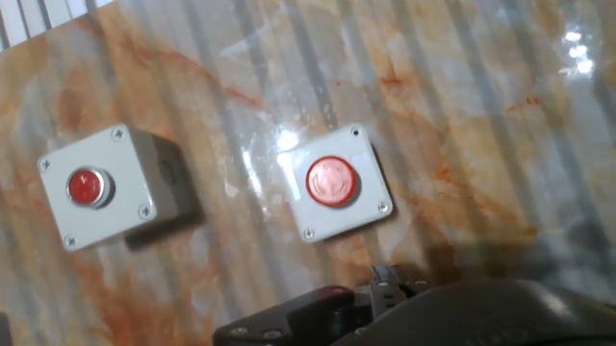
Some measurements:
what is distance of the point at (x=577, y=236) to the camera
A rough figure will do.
About 0.37 meters from the camera.

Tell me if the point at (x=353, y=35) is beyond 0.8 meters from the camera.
no

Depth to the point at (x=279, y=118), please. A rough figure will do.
About 0.40 meters from the camera.

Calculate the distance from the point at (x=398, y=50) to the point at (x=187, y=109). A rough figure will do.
0.20 meters

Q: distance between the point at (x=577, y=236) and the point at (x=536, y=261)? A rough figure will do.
I'd say 0.04 meters.

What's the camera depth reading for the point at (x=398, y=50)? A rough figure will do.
Approximately 0.39 meters.

